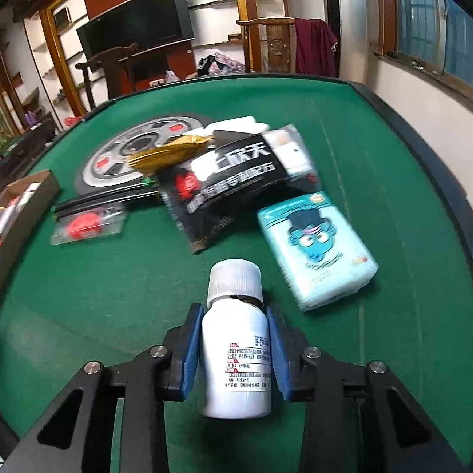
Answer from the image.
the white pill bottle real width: 30 mm
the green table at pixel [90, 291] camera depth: 145 mm
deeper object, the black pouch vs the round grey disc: The round grey disc
